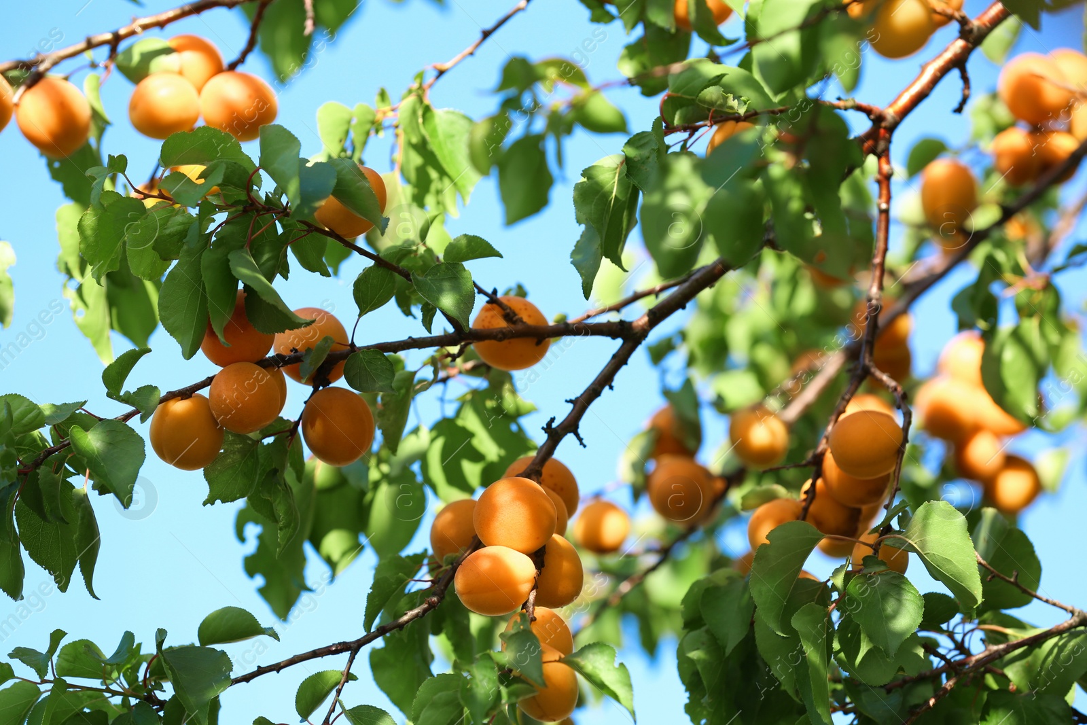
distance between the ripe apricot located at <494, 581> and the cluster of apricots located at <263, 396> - 15.3 centimeters
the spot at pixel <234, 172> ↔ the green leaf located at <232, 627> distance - 24.4 centimeters
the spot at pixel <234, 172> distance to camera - 64.6 centimeters
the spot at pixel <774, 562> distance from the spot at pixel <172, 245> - 35.0 centimeters
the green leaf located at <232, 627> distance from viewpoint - 69.8 centimeters
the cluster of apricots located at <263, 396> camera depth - 67.3 centimeters
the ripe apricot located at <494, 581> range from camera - 66.7 centimeters
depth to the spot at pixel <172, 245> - 66.3 centimeters
